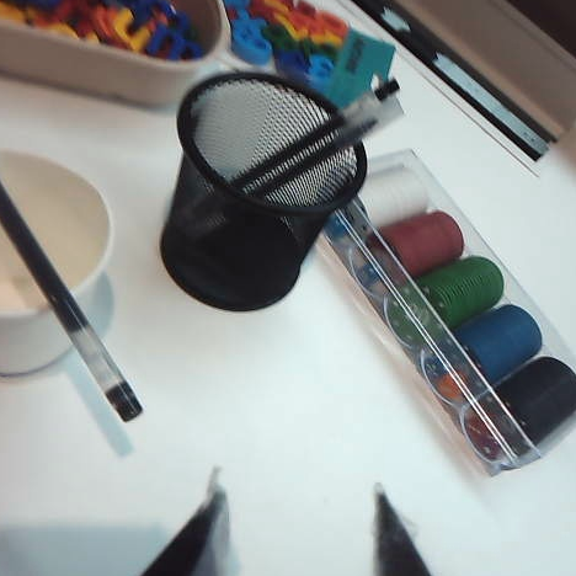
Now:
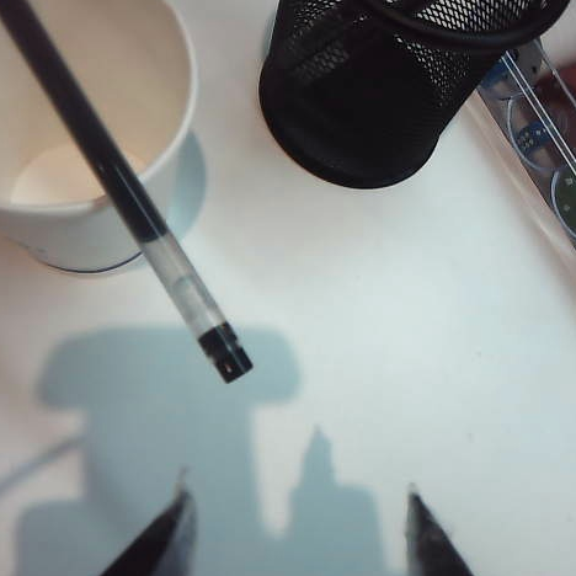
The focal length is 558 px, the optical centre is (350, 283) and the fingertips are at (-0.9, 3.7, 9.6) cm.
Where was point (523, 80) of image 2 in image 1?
[356, 235]
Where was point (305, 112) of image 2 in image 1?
[196, 258]
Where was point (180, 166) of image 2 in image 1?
[94, 297]
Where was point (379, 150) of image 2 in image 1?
[253, 282]
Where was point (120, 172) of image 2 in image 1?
[57, 286]
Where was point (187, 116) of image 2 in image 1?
[105, 258]
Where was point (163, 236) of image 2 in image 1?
[85, 327]
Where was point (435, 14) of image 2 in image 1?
[278, 195]
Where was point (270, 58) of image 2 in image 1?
[169, 222]
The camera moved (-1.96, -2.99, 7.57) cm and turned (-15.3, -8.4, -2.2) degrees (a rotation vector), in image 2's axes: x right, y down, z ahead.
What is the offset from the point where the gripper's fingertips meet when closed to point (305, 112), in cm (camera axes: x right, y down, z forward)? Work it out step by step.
In image 1: (196, 258)
Lens distortion: small
With the camera's turn undone = (196, 258) rotated by (15.3, 8.4, 2.2) degrees = (280, 101)
Parallax in x = 280 - 305 = -25 px
Pixels from centre = 280 - 350 = -70 px
Depth = (focal length × move right - pixels from centre × move ahead) / parallax = (558 × (-1.96) - (-70) × 7.57) / (-25) = (-1093.68 - (-529.9)) / (-25) = -563.78 / (-25) = 22.6 cm
Right of the camera = (x - centre x) × depth / focal length = (305 - 350) × 22.6 / 558 = -1.8 cm
Down from the camera = (y - centre y) × depth / focal length = (112 - 283) × 22.6 / 558 = -6.9 cm
From the fingertips = (right, down, depth) - fingertips = (-1.8, -6.9, 22.6) - (-0.9, 3.7, 9.6) = (-0.9, -10.6, 13.0) cm
Between the fingers? no
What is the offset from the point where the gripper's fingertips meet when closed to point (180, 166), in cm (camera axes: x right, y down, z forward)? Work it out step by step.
In image 1: (94, 297)
Lens distortion: small
With the camera's turn undone = (94, 297) rotated by (15.3, 8.4, 2.2) degrees = (184, 140)
Parallax in y = 140 - 166 = -26 px
Pixels from centre = 140 - 283 = -143 px
Depth = (focal length × move down - pixels from centre × move ahead) / parallax = (558 × (-2.99) - (-143) × 7.57) / (-26) = (-1668.42 - (-1082.51)) / (-26) = -585.91 / (-26) = 22.5 cm
Right of the camera = (x - centre x) × depth / focal length = (180 - 350) × 22.5 / 558 = -6.9 cm
Down from the camera = (y - centre y) × depth / focal length = (166 - 283) × 22.5 / 558 = -4.7 cm
From the fingertips = (right, down, depth) - fingertips = (-6.9, -4.7, 22.5) - (-0.9, 3.7, 9.6) = (-6.0, -8.4, 12.9) cm
Between the fingers? no
